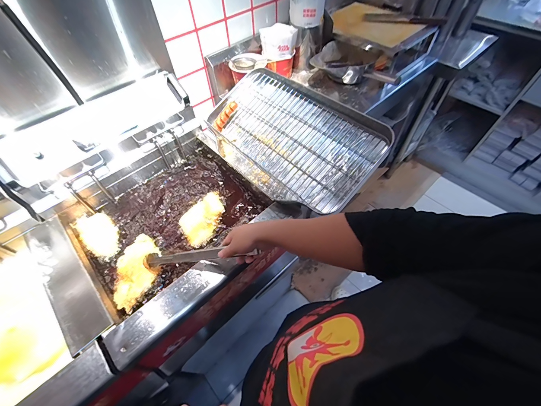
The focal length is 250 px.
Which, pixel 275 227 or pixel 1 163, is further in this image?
pixel 1 163

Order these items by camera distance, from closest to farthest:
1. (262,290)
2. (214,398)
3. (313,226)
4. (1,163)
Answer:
(313,226) < (1,163) < (262,290) < (214,398)

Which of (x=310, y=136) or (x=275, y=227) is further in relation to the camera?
(x=310, y=136)

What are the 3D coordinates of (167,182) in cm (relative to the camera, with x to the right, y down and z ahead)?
(-31.8, -6.2, 78.6)

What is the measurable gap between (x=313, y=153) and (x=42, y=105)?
0.711 meters

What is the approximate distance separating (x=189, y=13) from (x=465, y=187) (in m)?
1.752

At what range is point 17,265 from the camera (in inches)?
25.32

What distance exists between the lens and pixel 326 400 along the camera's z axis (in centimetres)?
18.4

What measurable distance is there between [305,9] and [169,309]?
1.004m

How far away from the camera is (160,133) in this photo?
77.1 centimetres

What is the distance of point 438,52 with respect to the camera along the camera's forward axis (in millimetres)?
1149

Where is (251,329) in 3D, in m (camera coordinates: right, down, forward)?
(-0.084, 0.552, 1.112)

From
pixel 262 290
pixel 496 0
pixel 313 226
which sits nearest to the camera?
pixel 313 226

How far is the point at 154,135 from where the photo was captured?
2.499ft

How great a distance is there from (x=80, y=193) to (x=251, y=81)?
2.006ft

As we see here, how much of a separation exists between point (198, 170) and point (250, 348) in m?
0.820

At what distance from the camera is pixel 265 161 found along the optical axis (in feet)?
2.409

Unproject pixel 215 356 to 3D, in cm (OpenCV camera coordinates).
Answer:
(-21.6, 60.5, 100.5)

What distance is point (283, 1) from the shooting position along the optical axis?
0.917 metres

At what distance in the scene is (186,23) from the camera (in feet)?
2.604

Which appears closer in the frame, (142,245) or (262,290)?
(142,245)

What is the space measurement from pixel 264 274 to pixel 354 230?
0.499 meters

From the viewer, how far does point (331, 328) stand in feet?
0.942
